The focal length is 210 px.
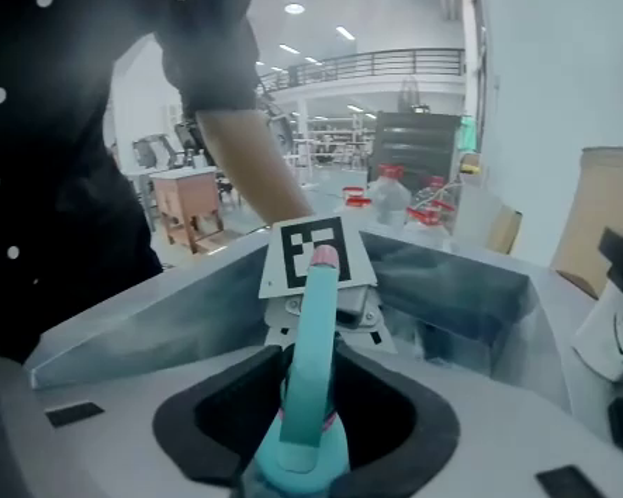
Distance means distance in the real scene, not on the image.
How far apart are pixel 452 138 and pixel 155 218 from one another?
3.329 m

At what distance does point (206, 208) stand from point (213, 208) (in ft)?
0.235

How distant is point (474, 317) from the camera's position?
0.271 meters

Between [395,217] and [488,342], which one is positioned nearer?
[488,342]

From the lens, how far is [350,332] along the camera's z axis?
0.177 m

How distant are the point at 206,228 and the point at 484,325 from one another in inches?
87.38

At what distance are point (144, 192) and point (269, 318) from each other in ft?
10.257

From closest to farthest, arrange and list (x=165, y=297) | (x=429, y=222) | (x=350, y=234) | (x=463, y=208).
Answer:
(x=350, y=234), (x=165, y=297), (x=429, y=222), (x=463, y=208)

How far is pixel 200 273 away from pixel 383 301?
0.965 feet

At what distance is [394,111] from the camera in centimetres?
109.0

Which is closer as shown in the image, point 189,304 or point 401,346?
point 189,304

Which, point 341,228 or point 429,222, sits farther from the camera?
point 429,222

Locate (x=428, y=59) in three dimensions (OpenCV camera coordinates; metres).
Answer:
(2.670, -4.275, 3.445)

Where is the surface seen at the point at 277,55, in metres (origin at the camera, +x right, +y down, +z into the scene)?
(-0.946, -5.415, 4.624)

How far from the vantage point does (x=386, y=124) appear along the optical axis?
1.141 meters

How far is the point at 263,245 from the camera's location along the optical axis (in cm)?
29.6

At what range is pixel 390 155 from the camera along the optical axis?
3.901 feet

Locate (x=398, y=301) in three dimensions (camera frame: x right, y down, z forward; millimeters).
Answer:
(148, 91, 343)

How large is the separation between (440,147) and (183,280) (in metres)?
1.334

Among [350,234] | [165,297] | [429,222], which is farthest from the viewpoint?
[429,222]

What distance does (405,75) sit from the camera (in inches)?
152.71

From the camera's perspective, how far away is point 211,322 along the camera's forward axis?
0.247 metres

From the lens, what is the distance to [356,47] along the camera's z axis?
13.438ft
